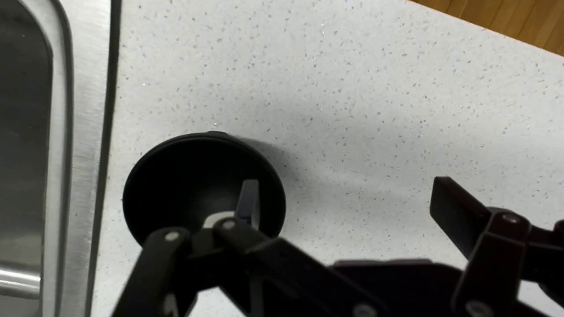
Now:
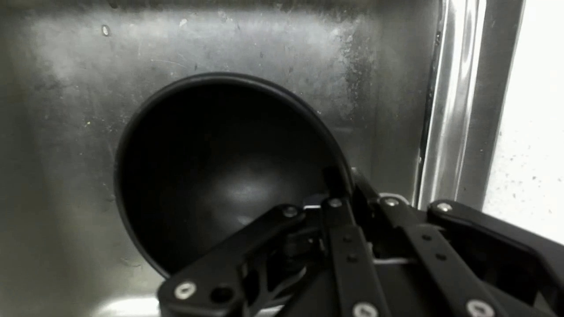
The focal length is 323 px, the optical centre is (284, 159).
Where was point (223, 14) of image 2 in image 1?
out of view
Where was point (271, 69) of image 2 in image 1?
out of view
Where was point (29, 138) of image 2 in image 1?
out of view
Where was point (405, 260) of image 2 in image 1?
on the gripper
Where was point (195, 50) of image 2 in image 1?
out of view
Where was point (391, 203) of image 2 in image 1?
on the gripper
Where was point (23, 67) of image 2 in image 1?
out of view
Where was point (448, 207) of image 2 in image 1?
on the gripper
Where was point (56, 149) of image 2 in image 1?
out of view
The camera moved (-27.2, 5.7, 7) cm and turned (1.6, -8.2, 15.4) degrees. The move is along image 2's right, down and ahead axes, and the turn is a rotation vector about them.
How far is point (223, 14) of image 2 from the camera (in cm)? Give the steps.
Same point in image 1: out of view, so can't triangulate
Estimated depth ~ 30.0 cm
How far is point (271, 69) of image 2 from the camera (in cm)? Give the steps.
Same point in image 1: out of view, so can't triangulate
Estimated depth ~ 31.7 cm
